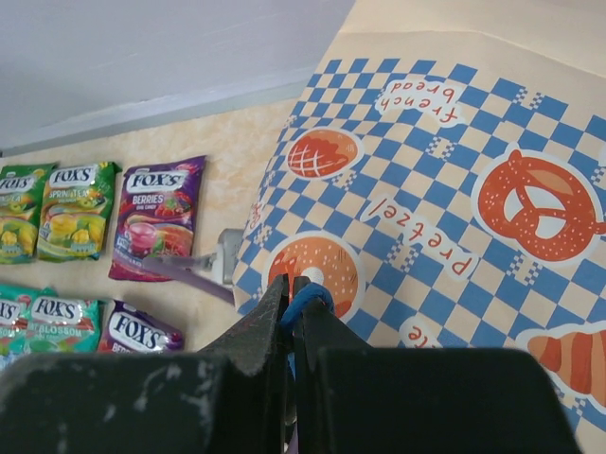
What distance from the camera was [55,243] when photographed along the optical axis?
530mm

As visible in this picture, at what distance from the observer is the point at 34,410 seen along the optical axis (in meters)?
0.030

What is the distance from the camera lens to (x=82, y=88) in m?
0.521

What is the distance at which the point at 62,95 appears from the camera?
0.537 meters

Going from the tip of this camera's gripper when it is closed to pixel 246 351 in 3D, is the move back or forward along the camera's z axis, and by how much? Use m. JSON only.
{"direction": "back", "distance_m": 0.076}

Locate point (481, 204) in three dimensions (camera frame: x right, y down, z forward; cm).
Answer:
(8.5, -1.2, 17.6)

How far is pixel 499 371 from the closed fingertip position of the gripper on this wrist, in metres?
0.118

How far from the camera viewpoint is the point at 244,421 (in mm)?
39

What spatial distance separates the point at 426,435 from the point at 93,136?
0.677 m

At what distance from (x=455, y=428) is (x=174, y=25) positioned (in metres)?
0.469

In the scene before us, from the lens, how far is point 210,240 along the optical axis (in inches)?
18.31

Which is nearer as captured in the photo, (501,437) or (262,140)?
(501,437)

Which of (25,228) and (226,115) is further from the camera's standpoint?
(25,228)

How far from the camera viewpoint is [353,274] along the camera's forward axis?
0.171 m

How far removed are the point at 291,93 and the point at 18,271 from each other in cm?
51.6

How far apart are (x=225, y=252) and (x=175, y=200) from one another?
0.224m

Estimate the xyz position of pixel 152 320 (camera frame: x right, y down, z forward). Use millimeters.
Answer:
(-182, 109, 448)

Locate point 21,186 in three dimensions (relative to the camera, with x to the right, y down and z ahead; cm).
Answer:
(-44.9, -6.9, 58.5)

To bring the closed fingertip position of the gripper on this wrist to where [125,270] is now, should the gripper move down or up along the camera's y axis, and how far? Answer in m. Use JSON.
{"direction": "down", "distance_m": 0.033}

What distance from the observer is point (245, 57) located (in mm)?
452

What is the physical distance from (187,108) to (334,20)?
0.800ft

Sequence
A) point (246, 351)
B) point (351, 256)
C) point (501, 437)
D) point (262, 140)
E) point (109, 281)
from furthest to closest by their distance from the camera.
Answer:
1. point (109, 281)
2. point (262, 140)
3. point (351, 256)
4. point (246, 351)
5. point (501, 437)

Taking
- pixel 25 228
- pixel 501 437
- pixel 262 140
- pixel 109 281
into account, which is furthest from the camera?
pixel 25 228

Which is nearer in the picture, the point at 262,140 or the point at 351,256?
the point at 351,256

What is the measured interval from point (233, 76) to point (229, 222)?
7.73 inches

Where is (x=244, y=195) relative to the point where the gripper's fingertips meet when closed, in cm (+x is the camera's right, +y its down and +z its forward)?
(-6.8, -6.3, 31.0)

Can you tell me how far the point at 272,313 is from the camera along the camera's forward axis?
0.098 metres
